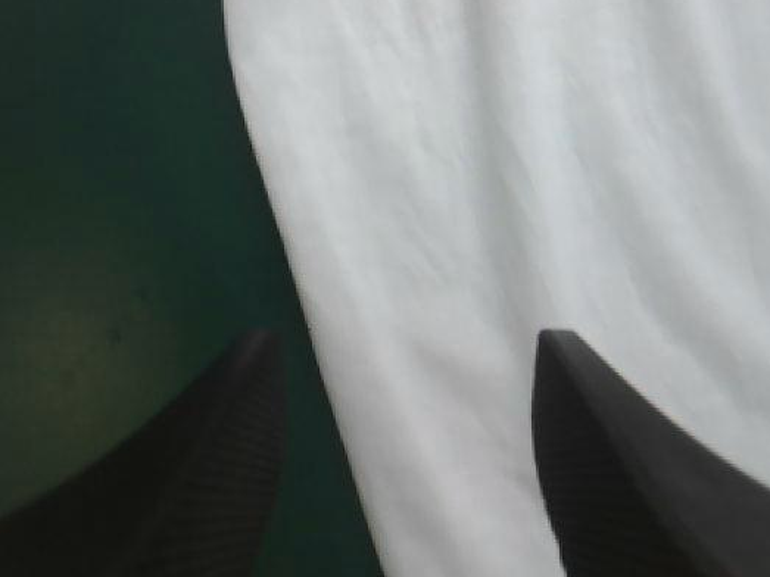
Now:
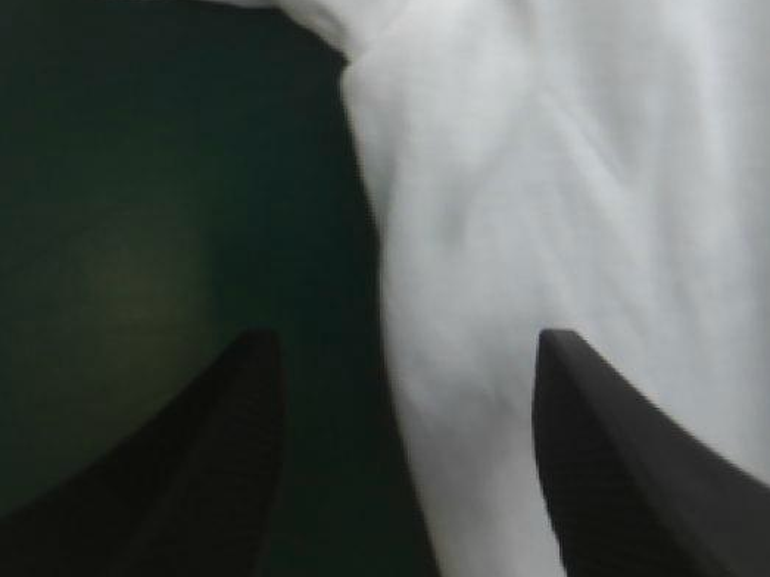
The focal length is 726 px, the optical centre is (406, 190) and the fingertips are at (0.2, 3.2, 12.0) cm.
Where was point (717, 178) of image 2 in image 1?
out of view
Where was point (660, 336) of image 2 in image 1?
[411, 56]
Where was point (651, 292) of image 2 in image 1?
[403, 27]
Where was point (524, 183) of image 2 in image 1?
out of view
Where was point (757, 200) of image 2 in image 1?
out of view
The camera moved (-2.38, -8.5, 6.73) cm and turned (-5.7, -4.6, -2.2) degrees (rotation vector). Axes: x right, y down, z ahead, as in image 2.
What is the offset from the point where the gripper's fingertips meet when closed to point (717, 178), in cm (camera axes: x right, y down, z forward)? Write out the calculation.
In image 1: out of view, so can't triangulate
Depth ≈ 13.4 cm
Right of the camera = (x − centre x) × depth ÷ focal length = (717 − 406) × 13.4 ÷ 726 = 5.7 cm
Down from the camera = (y − centre y) × depth ÷ focal length = (178 − 190) × 13.4 ÷ 726 = -0.2 cm
Offset = (right, down, depth) − fingertips = (5.7, -0.2, 13.4) − (0.2, 3.2, 12.0) = (5.5, -3.4, 1.4) cm
Between the fingers? no
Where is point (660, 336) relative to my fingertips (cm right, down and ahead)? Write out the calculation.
In image 1: (411, 56)
Lens distortion: small
Corrected for the turn = (411, 56) rotated by (5.7, 4.6, 2.2) degrees = (477, -20)
Shift in y = -20 − 336 = -356 px
Pixels from centre = -20 − 190 = -210 px
Depth = (focal length × move down − pixels from centre × move ahead) ÷ shift = (726 × (-8.5) − (-210) × 6.73) ÷ (-356) = (-6171 − (-1413.3)) ÷ (-356) = -4757.7 ÷ (-356) = 13.4 cm
Right of the camera = (x − centre x) × depth ÷ focal length = (660 − 406) × 13.4 ÷ 726 = 4.7 cm
Down from the camera = (y − centre y) × depth ÷ focal length = (336 − 190) × 13.4 ÷ 726 = 2.7 cm
Offset = (right, down, depth) − fingertips = (4.7, 2.7, 13.4) − (0.2, 3.2, 12.0) = (4.5, -0.5, 1.4) cm
Between the fingers? maybe
